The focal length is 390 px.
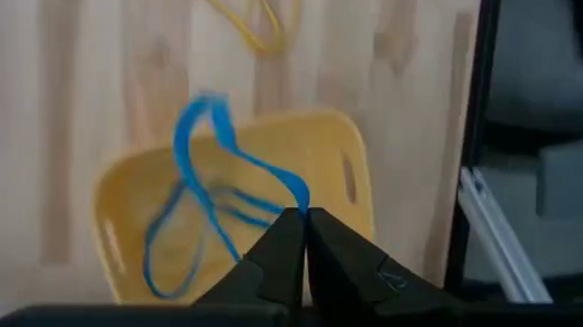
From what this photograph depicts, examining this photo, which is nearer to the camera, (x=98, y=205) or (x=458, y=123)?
(x=98, y=205)

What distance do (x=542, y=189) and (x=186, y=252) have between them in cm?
33.0

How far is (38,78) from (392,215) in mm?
272

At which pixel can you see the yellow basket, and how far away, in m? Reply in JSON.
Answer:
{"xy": [338, 152], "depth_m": 0.261}

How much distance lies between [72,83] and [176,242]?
0.12m

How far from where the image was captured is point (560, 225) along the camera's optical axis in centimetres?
39.6

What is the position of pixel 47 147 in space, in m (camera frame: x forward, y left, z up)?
(0.225, 0.147, 0.009)

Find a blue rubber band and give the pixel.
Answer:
(204, 134)

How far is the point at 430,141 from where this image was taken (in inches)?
12.89

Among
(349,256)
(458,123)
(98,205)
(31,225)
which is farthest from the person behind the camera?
(458,123)

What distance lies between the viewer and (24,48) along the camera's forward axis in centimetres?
21.2

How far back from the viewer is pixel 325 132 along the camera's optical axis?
256 mm

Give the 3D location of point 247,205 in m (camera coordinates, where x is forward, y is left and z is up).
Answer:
(0.275, 0.031, -0.030)

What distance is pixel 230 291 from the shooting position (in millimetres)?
61

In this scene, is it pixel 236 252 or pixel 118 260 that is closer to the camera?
pixel 118 260

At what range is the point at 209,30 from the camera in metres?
0.25

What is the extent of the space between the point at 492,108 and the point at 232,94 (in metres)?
0.23

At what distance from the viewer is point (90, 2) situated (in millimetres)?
220

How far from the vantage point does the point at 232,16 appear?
252mm
